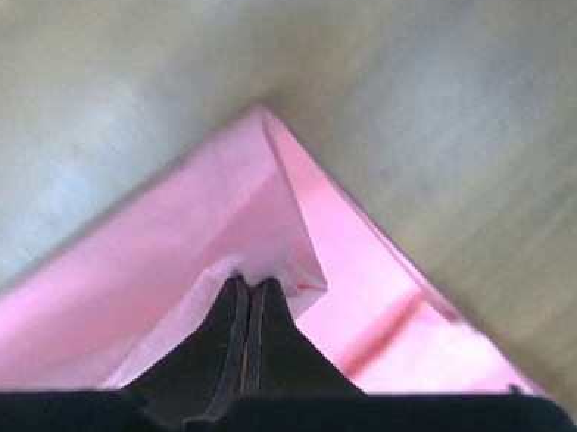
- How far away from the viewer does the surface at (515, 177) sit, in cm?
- 24 cm.
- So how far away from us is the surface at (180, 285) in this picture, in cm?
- 25 cm.
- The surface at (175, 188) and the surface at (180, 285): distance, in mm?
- 45 mm.
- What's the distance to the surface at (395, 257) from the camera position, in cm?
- 25 cm.
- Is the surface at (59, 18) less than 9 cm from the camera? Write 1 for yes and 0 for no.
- 0
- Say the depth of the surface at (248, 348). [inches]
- 4 in.
